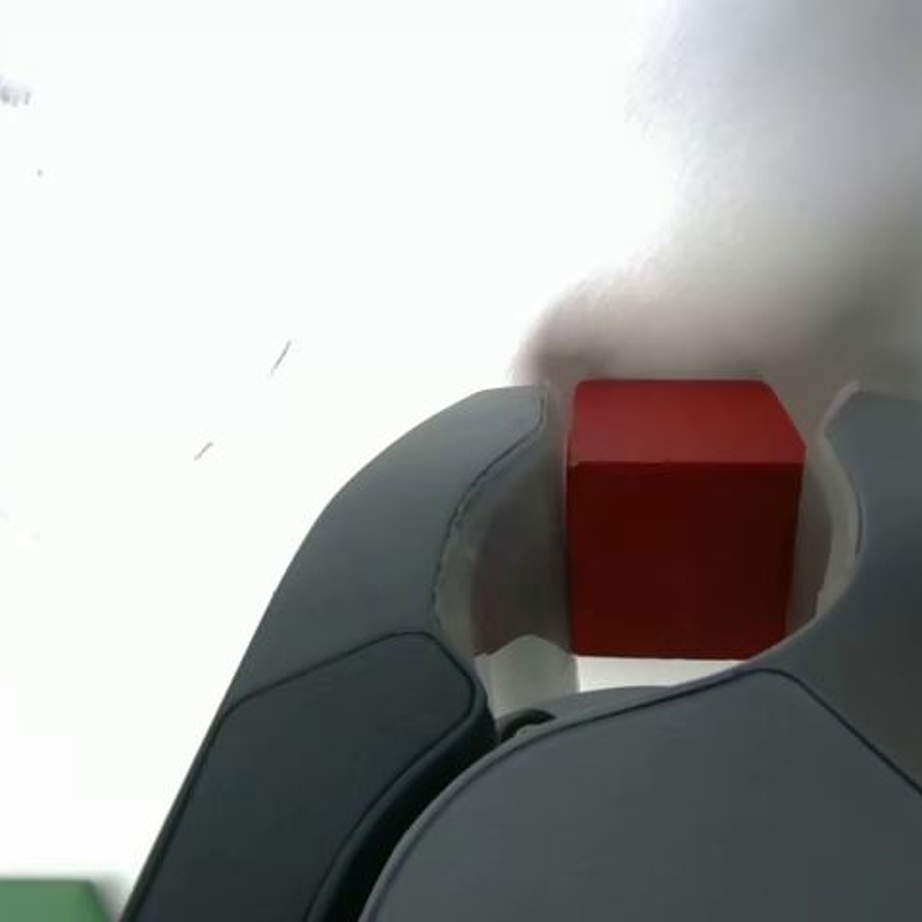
The longest visible dimension of the red cube is 2.1 inches.
The red cube is roughly 1.4 inches across.
